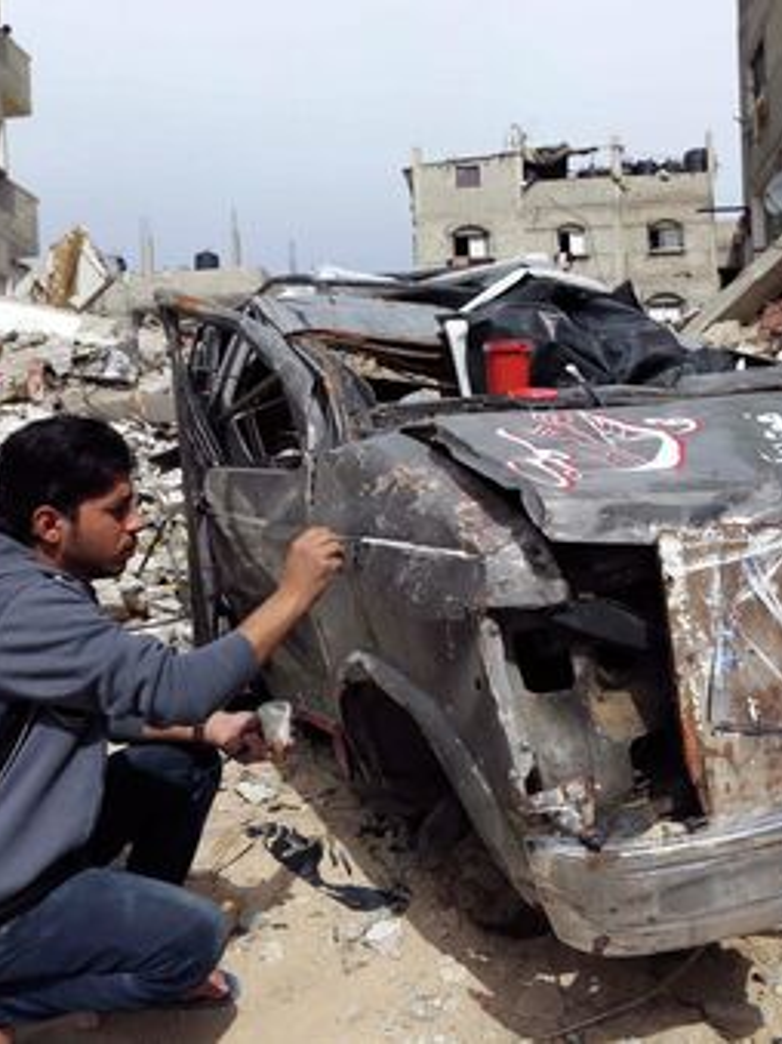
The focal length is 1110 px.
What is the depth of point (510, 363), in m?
3.604
